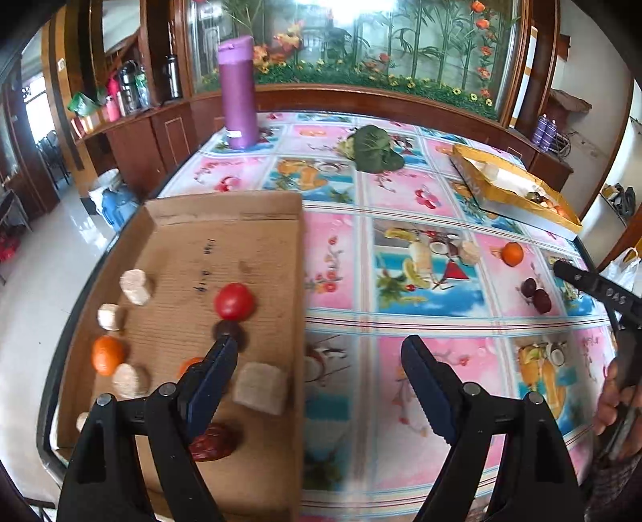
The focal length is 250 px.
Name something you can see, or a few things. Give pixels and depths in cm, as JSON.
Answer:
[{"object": "cardboard tray", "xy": [261, 216], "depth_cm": 27.1}]

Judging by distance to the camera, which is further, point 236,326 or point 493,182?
point 493,182

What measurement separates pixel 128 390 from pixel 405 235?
12.31 inches

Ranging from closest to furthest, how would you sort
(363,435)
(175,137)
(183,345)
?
(363,435) → (183,345) → (175,137)

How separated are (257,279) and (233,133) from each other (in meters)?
0.32

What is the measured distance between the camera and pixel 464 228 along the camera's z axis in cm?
28.7

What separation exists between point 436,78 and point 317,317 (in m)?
1.42

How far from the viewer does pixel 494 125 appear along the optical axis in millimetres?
950

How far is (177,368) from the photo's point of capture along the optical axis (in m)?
0.16

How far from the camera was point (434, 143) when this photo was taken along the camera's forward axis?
0.45 metres

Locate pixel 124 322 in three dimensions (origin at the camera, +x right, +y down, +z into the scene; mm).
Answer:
(-192, 51, 183)

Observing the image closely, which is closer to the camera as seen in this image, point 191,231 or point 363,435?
point 363,435

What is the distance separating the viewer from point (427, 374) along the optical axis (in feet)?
0.27

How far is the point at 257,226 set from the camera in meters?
0.27

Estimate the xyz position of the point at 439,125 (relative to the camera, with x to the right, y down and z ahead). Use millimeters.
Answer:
(640, -775, 1037)

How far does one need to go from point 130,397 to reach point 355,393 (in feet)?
0.58

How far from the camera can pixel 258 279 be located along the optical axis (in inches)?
8.80

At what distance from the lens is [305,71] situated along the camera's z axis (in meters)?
0.96
